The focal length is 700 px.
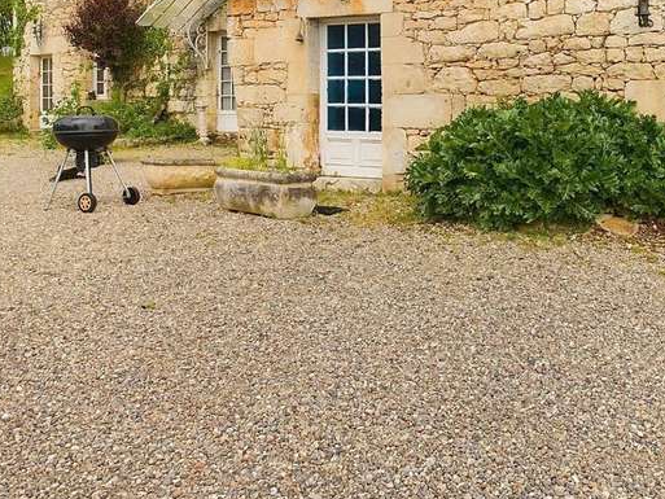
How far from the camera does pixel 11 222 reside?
767 centimetres

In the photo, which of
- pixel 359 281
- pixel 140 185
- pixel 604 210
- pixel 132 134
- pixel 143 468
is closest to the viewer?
pixel 143 468

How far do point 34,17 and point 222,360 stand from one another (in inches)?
700

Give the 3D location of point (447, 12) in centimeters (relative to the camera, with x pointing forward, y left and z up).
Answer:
(756, -129, 268)

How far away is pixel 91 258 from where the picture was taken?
6.10m

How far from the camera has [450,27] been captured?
7590mm

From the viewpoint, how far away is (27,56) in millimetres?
19323

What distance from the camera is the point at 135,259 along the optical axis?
19.7 ft

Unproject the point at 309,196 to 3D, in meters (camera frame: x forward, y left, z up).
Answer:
(7.52, 0.21, 0.58)

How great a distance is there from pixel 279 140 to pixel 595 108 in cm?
431

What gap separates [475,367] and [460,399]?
374 millimetres

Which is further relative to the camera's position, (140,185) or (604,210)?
(140,185)

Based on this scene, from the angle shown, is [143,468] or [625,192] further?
[625,192]

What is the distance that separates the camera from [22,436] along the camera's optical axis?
318 cm

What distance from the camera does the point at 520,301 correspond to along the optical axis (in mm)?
4493

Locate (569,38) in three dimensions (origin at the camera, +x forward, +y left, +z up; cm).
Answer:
(682, -247, 221)

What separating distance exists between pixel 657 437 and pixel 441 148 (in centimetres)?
442

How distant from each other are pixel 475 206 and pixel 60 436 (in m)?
4.32

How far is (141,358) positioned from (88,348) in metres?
0.37

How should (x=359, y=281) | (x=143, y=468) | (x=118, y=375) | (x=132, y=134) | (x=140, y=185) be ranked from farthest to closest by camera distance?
(x=132, y=134) → (x=140, y=185) → (x=359, y=281) → (x=118, y=375) → (x=143, y=468)

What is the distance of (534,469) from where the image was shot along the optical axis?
2569 mm

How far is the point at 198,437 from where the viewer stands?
9.99 feet

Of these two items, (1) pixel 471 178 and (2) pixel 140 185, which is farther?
(2) pixel 140 185
